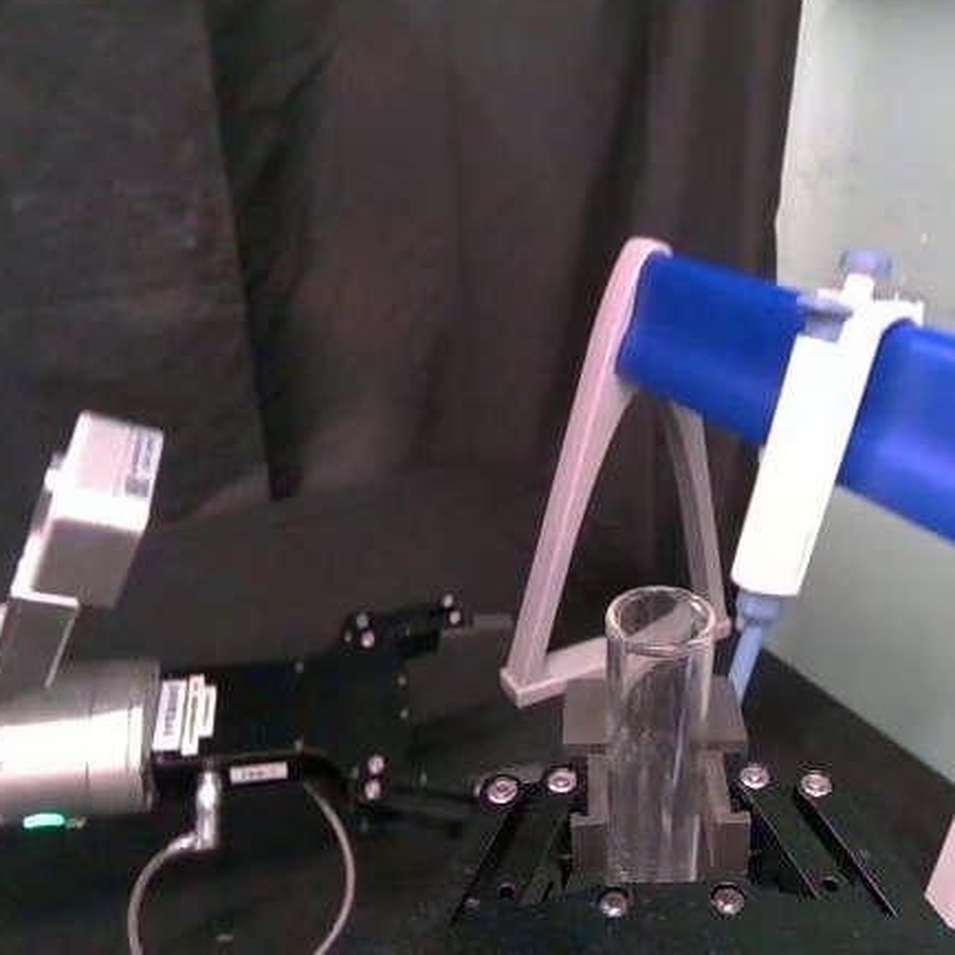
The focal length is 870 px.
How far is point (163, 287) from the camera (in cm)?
65.6
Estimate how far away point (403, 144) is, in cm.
72.6
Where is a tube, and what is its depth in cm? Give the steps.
Pixel: (656, 626)
Opposite edges: (608, 735), (696, 736)
Span in the image = sqrt((696 - 608)**2 + (736 - 735)**2) = 88 px
Actual span ~ 1.4 cm
Depth = focal length * actual span / span in the image = 870 * 1.4 / 88 = 13.8 cm
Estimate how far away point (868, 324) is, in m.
0.32
